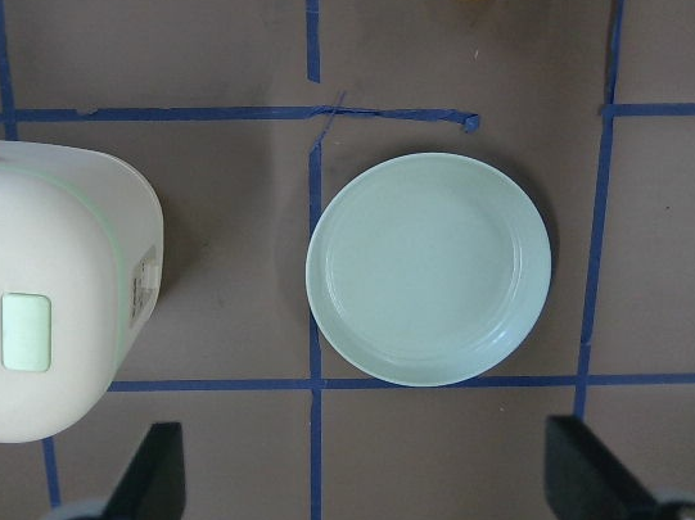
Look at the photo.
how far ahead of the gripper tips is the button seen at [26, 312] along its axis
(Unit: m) 0.159
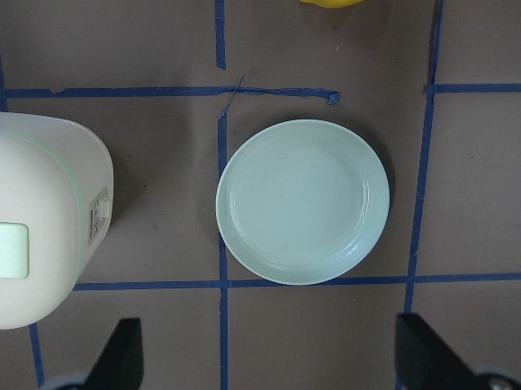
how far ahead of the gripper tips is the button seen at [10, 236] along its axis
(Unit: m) 0.149
